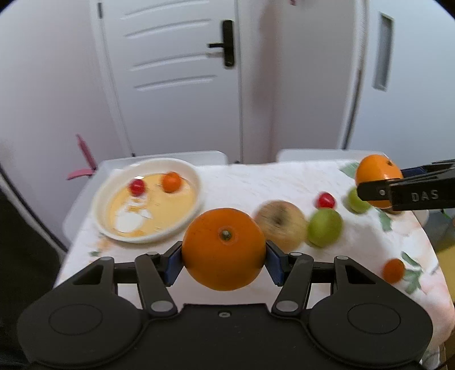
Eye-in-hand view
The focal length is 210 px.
Prompt: Suppose a calibration error shifted a marker from the green apple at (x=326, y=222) to the big orange at (x=223, y=247). In which direction is the shift, left or right?
Response: Left.

Prompt: Within the frame, could more equal-width items be lined up side by side to the left of the green apple than to its right?
Response: Yes.

Prompt: To bring the red fruit at (x=324, y=201) toward the big orange at (x=223, y=247), should the gripper drag it rightward in the image?
Response: No.

Prompt: Were the two exactly the same model, which would appear tinier in this gripper's view, the green apple or the big orange at (x=223, y=247)?
Response: The green apple.

